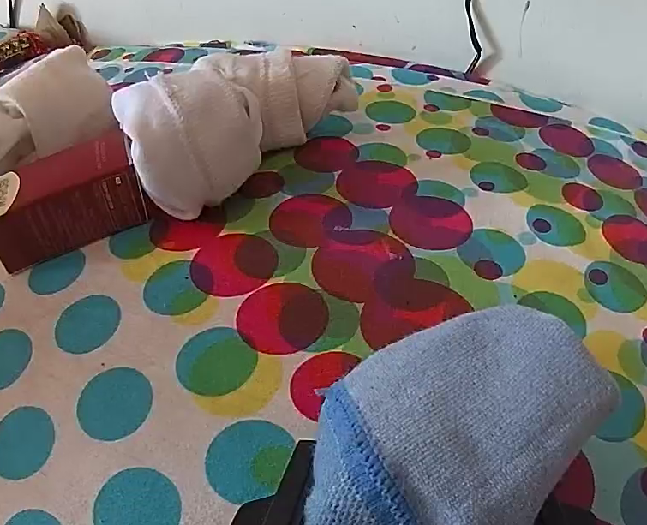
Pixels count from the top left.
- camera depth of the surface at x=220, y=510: 0.115 m
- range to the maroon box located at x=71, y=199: 0.171 m
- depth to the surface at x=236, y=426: 0.132 m
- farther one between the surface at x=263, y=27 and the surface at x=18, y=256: the surface at x=263, y=27
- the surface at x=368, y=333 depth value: 0.151 m
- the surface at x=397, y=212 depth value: 0.191 m
